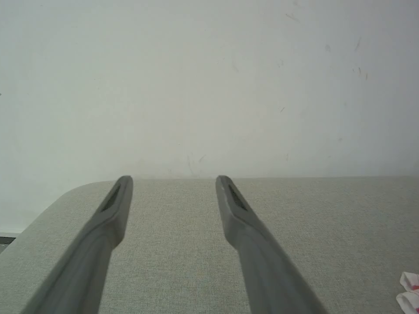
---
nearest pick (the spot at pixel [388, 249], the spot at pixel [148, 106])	The spot at pixel [388, 249].
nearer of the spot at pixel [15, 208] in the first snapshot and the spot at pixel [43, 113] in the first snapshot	The spot at pixel [43, 113] in the first snapshot.
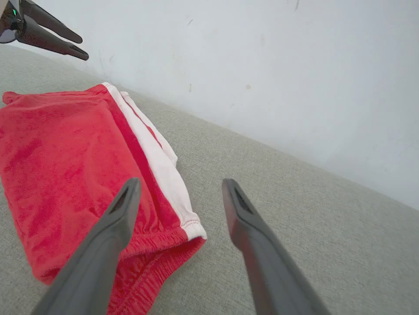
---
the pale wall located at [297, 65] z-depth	16.1 in.
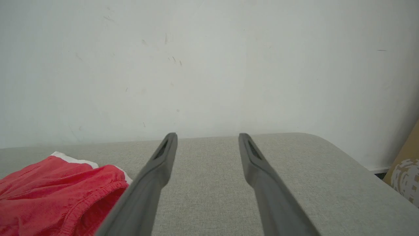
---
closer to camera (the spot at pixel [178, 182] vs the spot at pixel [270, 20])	The spot at pixel [178, 182].
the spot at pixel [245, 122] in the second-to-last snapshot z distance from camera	20.1 in.
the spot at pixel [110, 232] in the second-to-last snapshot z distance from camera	2.8 in.
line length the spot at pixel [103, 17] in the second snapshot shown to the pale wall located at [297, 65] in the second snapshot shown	17.4 in.
